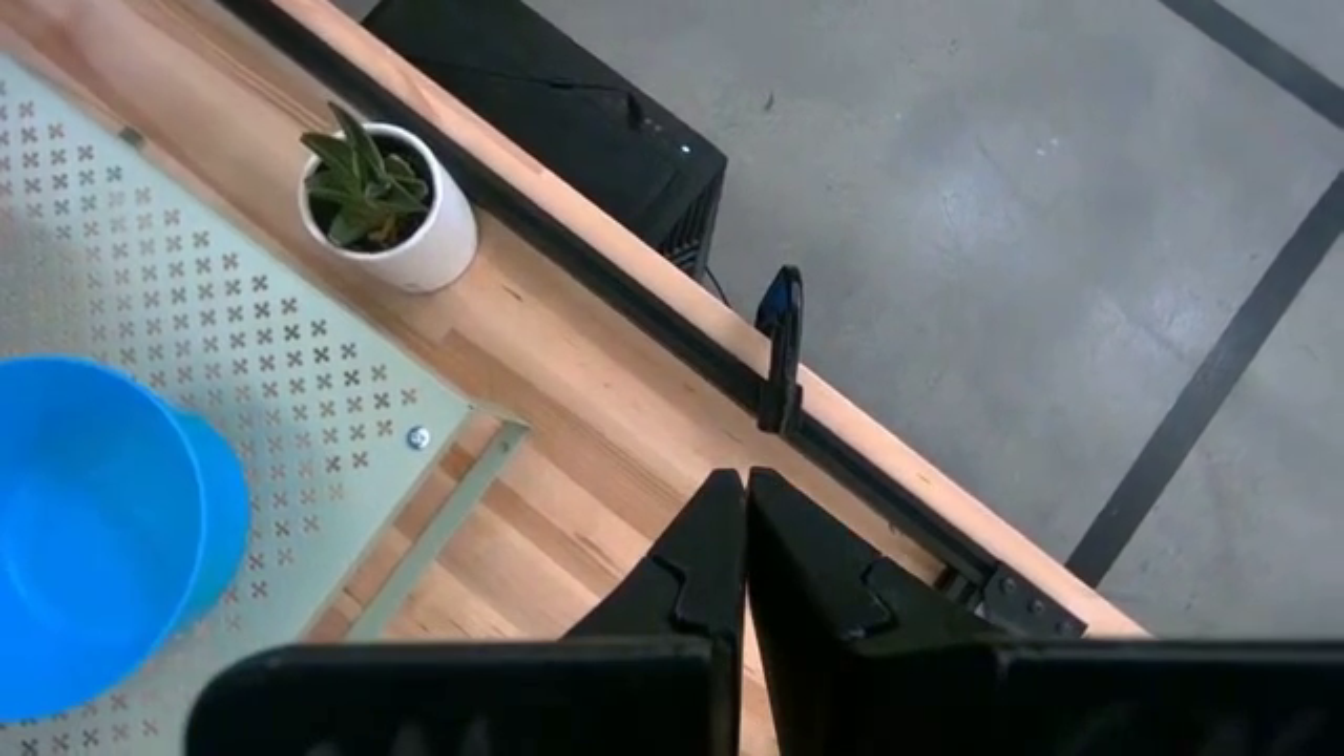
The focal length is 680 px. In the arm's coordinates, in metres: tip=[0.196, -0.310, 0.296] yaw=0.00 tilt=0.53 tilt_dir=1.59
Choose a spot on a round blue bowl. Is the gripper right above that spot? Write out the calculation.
Round blue bowl: at (122, 490)
Where the gripper would land: (708, 498)
Error right in the image ≈ -0.237 m
Error up in the image ≈ 0.002 m
Image right, in the arm's axes = (cos(yaw), sin(yaw)) = (cos(0.00), sin(0.00)) = (1.000, 0.000)
Image up, in the arm's axes = (-sin(yaw), cos(yaw)) = (0.000, 1.000)
Move = error right × image right + error up × image up = -0.237 × (1.000, 0.000) + 0.002 × (0.000, 1.000) = (-0.237, 0.002) m
New position = tip + move = (0.196, -0.310) + (-0.237, 0.002) = (-0.041, -0.308) m
Distance to move = √((-0.237)² + 0.002²) = 0.237 m
Lined up (within 0.02 m)? 0.237 ≥ 0.02, so no
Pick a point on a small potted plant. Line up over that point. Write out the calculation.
Small potted plant: at (385, 208)
Where the gripper would land: (708, 498)
Error right in the image ≈ -0.170 m
Error up in the image ≈ 0.148 m
Image right, in the arm's axes = (cos(yaw), sin(yaw)) = (cos(0.00), sin(0.00)) = (1.000, 0.000)
Image up, in the arm's axes = (-sin(yaw), cos(yaw)) = (0.000, 1.000)
Move = error right × image right + error up × image up = -0.170 × (1.000, 0.000) + 0.148 × (0.000, 1.000) = (-0.170, 0.148) m
New position = tip + move = (0.196, -0.310) + (-0.170, 0.148) = (0.026, -0.162) m
Distance to move = √((-0.170)² + 0.148²) = 0.225 m
Lined up to begin with (within 0.02 m)? 0.225 ≥ 0.02, so no
